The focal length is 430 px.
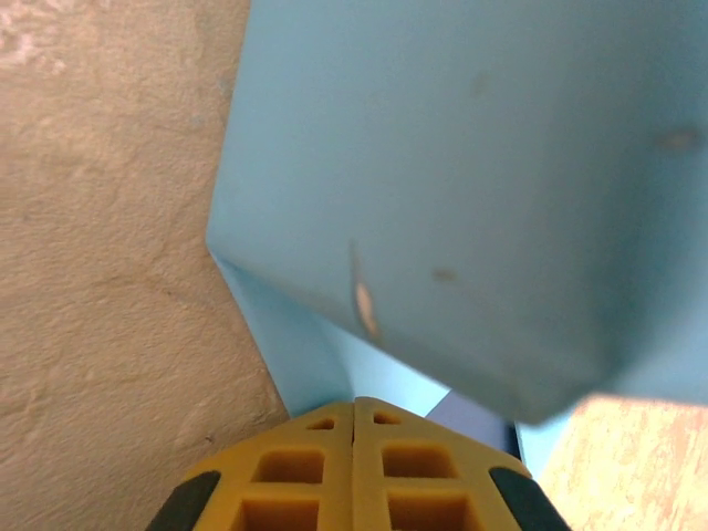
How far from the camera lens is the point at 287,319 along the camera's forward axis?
84 mm

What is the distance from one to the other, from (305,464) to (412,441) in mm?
18

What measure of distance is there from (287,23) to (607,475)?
0.649ft

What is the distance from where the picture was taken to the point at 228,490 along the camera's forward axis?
59 mm

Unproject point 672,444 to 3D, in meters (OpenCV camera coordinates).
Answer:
(0.158, 0.089, 0.208)

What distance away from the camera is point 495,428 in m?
0.131

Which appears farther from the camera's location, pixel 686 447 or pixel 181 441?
pixel 686 447

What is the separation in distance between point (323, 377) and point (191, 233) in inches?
1.58

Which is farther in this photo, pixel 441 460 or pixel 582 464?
pixel 582 464

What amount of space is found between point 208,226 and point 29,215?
0.026 m

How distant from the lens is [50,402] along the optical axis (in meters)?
0.064

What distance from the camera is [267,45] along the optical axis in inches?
2.82

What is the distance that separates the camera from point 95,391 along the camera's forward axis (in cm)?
6.7

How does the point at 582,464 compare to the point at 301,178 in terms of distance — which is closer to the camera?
the point at 301,178

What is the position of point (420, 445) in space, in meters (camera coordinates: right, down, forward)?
(0.012, 0.030, 0.071)

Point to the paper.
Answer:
[465,166]

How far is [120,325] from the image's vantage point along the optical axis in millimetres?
69

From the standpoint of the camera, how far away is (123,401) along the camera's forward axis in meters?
0.070
